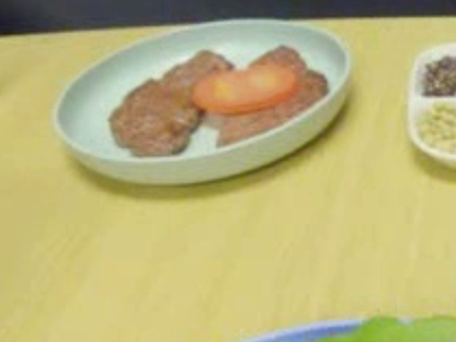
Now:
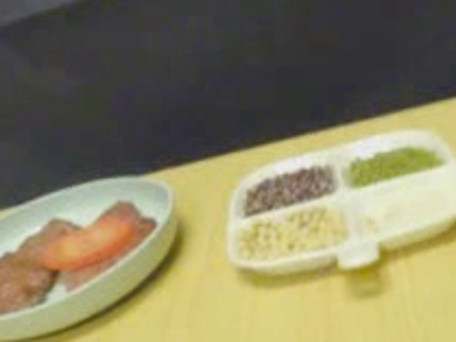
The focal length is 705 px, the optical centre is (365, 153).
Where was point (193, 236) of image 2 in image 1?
[362, 103]
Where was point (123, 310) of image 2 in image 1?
[279, 171]
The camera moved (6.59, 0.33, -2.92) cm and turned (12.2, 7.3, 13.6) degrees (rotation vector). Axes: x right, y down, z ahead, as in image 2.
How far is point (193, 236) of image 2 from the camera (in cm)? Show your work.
In image 1: (362, 103)
Lens distortion: too large to triangulate
Depth by eye ≈ 50.9 cm
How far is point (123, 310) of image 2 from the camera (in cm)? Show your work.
In image 1: (279, 171)
Lens distortion: too large to triangulate
Depth by eye ≈ 41.5 cm
